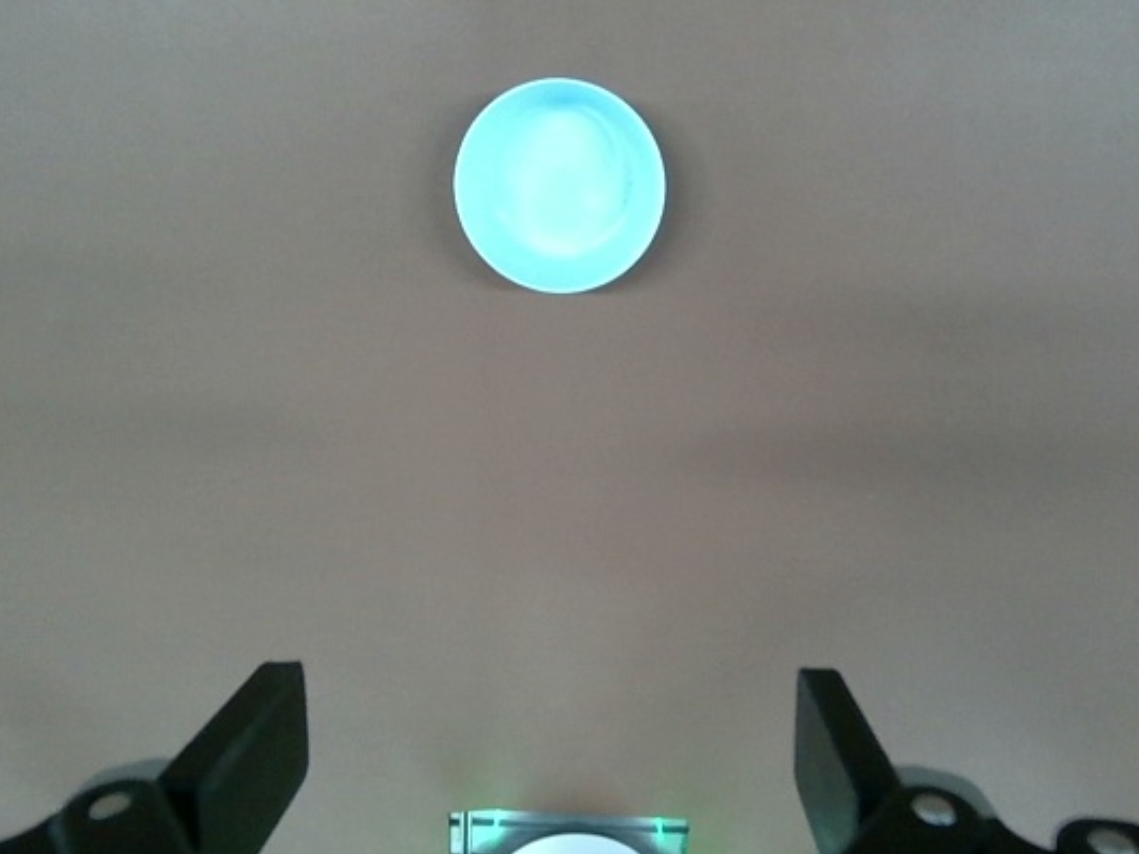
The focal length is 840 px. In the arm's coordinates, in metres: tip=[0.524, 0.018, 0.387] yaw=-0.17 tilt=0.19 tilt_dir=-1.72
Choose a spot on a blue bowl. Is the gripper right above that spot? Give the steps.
Blue bowl: at (557, 164)
Going straight down, the gripper lands at: (586, 293)
Gap right in the picture: about -0.016 m
Gap up in the picture: about 0.080 m
Picture right, in the arm's axes = (cos(yaw), sin(yaw)) = (cos(-0.17), sin(-0.17)) = (0.986, -0.169)
Picture up, in the arm's axes = (-sin(yaw), cos(yaw)) = (0.169, 0.986)
Move = gap right * picture right + gap up * picture up = -0.016 * (0.986, -0.169) + 0.080 * (0.169, 0.986) = (-0.002, 0.082) m
Target = tip + move = (0.524, 0.018) + (-0.002, 0.082) = (0.522, 0.100) m
Distance to move = sqrt((-0.002)^2 + 0.082^2) = 0.082 m
Lined up (within 0.02 m)? 0.082 >= 0.02, so no
